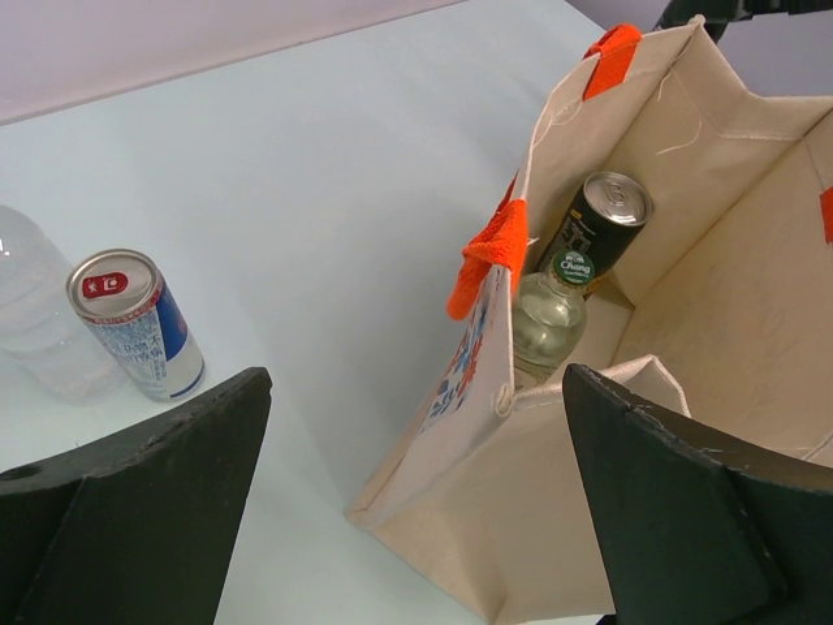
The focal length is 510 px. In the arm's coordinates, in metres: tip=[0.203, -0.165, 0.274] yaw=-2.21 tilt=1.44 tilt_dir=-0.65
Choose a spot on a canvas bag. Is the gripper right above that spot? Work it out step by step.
Canvas bag: at (721, 289)
Where the gripper would land: (375, 529)
Offset right in the picture ~ 0.235 m
Offset up in the picture ~ 0.143 m
Picture right, in the arm's axes = (cos(yaw), sin(yaw)) = (cos(-2.21), sin(-2.21)) = (-0.597, -0.803)
Picture up, in the arm's axes = (-sin(yaw), cos(yaw)) = (0.803, -0.597)
Move = offset right * picture right + offset up * picture up = 0.235 * (-0.597, -0.803) + 0.143 * (0.803, -0.597) = (-0.025, -0.274) m
Goal = tip + move = (0.203, -0.165) + (-0.025, -0.274) = (0.178, -0.439) m
Length of the move = sqrt((-0.025)**2 + (-0.274)**2) = 0.275 m
Lined up (within 0.02 m)? 0.275 >= 0.02, so no
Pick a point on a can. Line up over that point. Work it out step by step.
Can: at (117, 289)
Where the gripper would land: (375, 529)
Offset right in the picture ~ -0.166 m
Offset up in the picture ~ 0.111 m
Picture right, in the arm's axes = (cos(yaw), sin(yaw)) = (cos(-2.21), sin(-2.21)) = (-0.597, -0.803)
Picture up, in the arm's axes = (-sin(yaw), cos(yaw)) = (0.803, -0.597)
Move = offset right * picture right + offset up * picture up = -0.166 * (-0.597, -0.803) + 0.111 * (0.803, -0.597) = (0.188, 0.067) m
Goal = tip + move = (0.203, -0.165) + (0.188, 0.067) = (0.391, -0.098) m
Length of the move = sqrt(0.188**2 + 0.067**2) = 0.200 m
Lined up already (within 0.02 m)? 0.200 >= 0.02, so no
